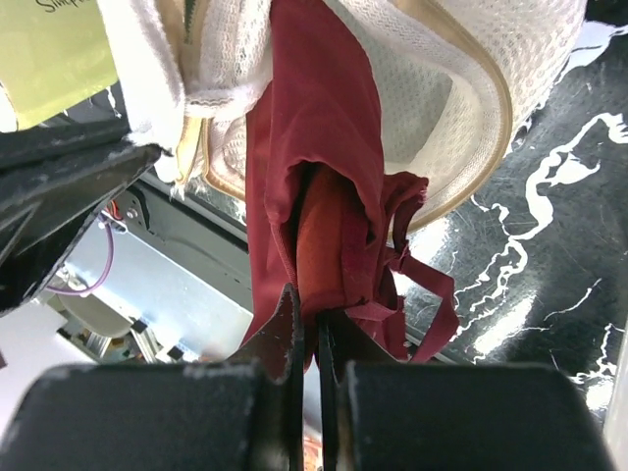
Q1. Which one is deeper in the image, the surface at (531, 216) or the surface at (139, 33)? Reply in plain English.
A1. My answer is the surface at (531, 216).

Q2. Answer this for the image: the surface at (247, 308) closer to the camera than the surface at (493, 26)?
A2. Nope.

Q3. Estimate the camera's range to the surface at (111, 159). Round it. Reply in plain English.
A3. Maybe 11 cm.

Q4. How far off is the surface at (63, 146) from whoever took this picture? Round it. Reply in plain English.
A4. About 11 cm from the camera.

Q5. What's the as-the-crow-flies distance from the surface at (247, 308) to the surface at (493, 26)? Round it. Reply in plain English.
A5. 43 cm or so.

